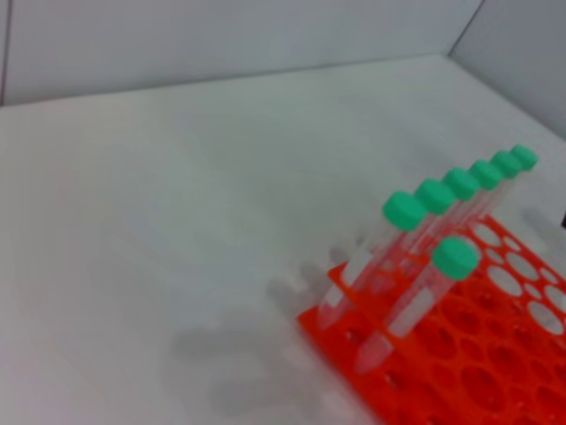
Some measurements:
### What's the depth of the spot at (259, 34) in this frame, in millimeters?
549 mm

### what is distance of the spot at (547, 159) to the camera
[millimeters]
756 mm

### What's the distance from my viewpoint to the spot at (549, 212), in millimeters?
632 mm

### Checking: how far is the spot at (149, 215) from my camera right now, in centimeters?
36.6 cm

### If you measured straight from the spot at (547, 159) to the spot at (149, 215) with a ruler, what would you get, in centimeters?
61.0 cm

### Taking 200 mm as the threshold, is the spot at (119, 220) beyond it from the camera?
yes

